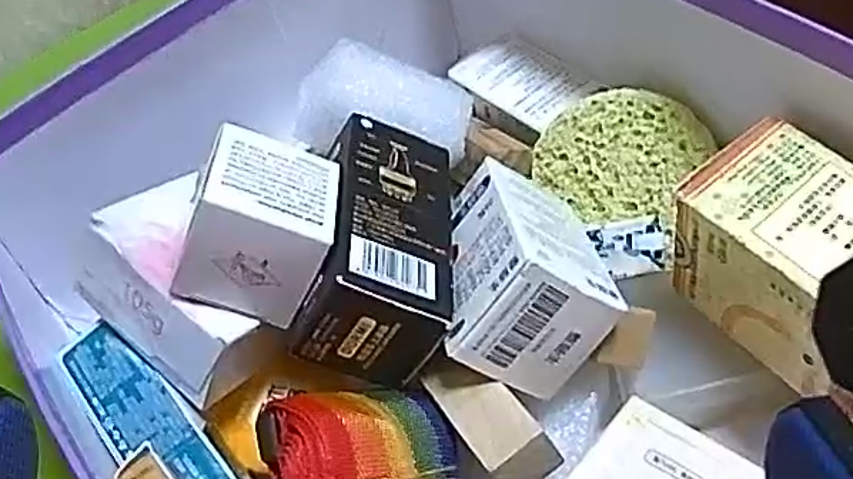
Relative to the green sponge, is steering to the right a move toward or away from it?
1. toward
2. away from
-> 1
Which vertical edge of the picture, right or left, is furthest from the green sponge?
1. right
2. left
-> 2
